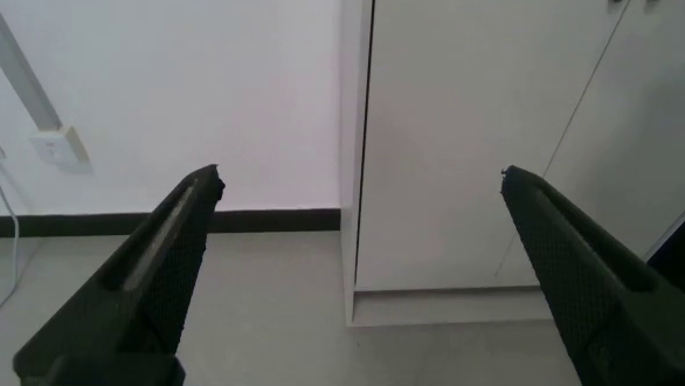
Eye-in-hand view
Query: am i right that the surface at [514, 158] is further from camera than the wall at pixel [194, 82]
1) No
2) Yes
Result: 1
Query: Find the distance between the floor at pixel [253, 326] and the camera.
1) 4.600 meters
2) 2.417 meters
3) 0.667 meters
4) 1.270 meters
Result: 3
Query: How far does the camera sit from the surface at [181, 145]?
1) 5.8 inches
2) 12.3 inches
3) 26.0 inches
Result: 3
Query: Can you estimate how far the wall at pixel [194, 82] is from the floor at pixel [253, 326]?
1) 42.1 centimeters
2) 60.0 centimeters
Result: 1
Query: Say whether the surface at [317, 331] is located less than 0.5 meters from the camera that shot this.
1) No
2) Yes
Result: 1
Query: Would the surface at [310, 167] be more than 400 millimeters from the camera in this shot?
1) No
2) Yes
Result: 2
